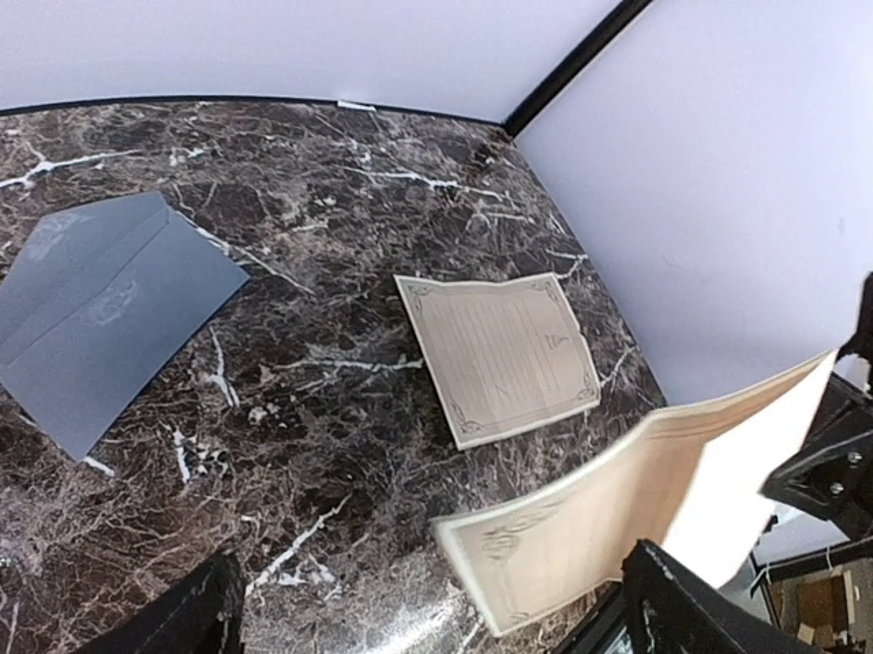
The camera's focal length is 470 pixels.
the envelope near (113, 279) depth along approach from fingertips = 24.9 cm
left/right shift for the envelope = left by 25.9 cm
